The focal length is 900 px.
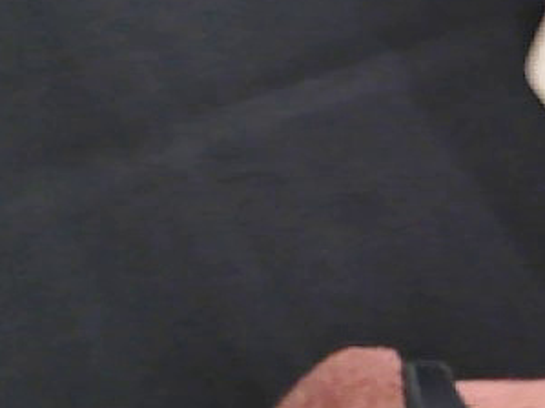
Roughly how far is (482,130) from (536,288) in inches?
4.93

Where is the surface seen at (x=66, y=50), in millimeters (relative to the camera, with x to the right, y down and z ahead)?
(-136, -103, 627)

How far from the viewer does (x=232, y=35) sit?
2.130 ft

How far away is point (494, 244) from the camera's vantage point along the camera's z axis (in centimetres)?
58.8

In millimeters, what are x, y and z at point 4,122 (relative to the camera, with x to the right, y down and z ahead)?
(-167, -51, 596)

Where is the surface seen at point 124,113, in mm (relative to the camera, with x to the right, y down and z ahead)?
(-96, -59, 608)

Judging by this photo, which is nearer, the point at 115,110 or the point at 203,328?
the point at 203,328

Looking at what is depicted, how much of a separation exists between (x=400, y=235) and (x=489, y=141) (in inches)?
4.18

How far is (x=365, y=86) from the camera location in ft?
2.10

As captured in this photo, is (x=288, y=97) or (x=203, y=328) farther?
(x=288, y=97)

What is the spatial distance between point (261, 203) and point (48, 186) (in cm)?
13.0

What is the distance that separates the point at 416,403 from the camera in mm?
102

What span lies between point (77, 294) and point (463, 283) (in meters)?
0.24

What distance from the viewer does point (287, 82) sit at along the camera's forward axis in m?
0.63

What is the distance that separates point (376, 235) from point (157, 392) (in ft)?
0.55

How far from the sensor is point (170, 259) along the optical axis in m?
0.56

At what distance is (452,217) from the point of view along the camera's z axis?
59.6 cm

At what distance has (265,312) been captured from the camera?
551 millimetres

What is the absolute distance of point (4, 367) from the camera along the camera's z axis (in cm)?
52.3

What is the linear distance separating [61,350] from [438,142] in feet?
0.92
